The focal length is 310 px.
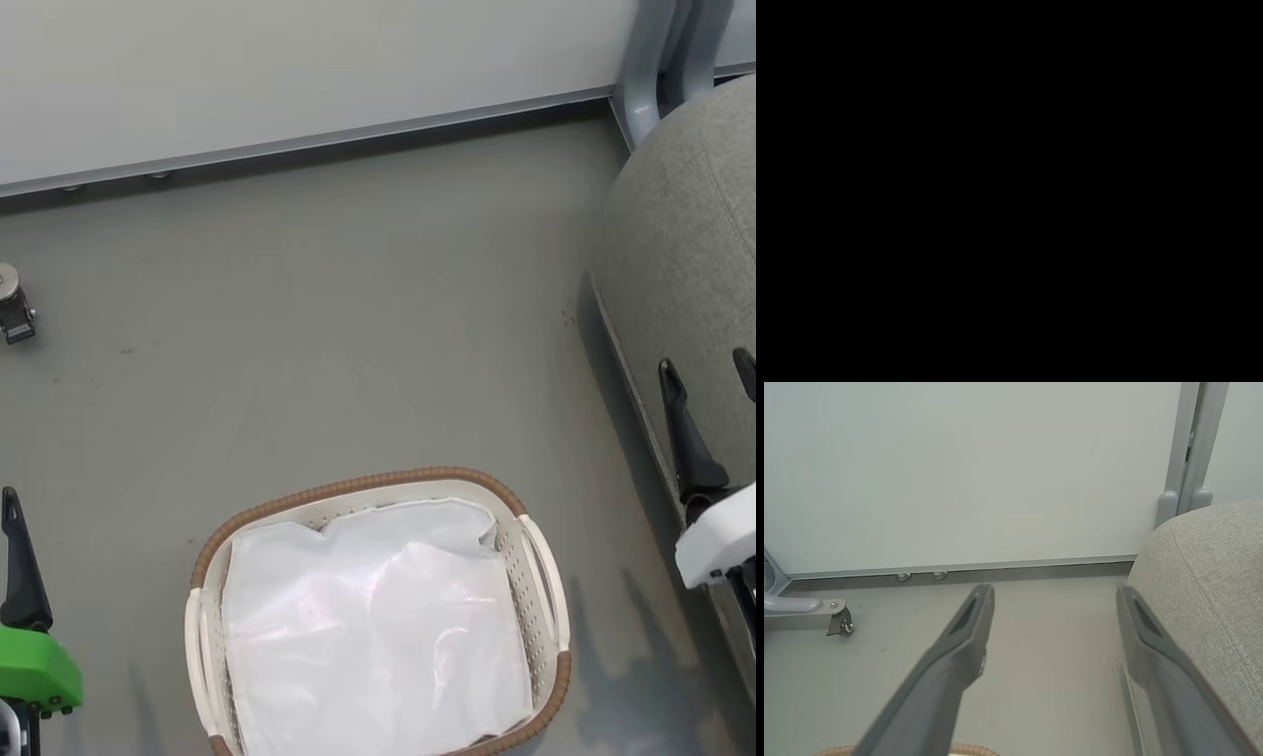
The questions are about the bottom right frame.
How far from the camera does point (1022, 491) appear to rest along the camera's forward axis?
61.3 cm

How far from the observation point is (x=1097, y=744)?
1.607ft

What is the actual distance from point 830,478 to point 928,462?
0.691 feet

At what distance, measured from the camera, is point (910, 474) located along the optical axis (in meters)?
0.620

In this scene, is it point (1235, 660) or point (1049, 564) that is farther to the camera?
point (1049, 564)

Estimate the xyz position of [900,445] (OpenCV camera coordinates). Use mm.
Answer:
(-207, -228, 584)

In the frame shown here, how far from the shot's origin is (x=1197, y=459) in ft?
1.708

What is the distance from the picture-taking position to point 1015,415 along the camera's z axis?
1.713 feet

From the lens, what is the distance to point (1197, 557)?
300mm

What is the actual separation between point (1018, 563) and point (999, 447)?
27.4cm

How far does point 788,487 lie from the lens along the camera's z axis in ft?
2.203

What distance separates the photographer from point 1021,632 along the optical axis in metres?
0.680

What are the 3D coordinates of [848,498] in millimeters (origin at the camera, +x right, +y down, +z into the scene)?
(-341, -149, 673)

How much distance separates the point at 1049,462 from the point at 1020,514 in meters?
0.129

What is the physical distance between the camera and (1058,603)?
719mm

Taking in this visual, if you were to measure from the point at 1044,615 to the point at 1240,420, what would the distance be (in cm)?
51.9

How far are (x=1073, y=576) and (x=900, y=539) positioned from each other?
0.420 m

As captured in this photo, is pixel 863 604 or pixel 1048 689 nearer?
pixel 1048 689

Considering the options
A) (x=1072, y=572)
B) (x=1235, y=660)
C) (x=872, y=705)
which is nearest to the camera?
(x=1235, y=660)

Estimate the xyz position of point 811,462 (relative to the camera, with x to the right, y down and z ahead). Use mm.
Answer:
(-391, -208, 627)

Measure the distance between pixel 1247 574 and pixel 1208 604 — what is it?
0.044m

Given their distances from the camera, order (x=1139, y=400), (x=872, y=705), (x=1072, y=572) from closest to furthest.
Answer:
(x=1139, y=400)
(x=872, y=705)
(x=1072, y=572)

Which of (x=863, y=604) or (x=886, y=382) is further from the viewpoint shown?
(x=863, y=604)
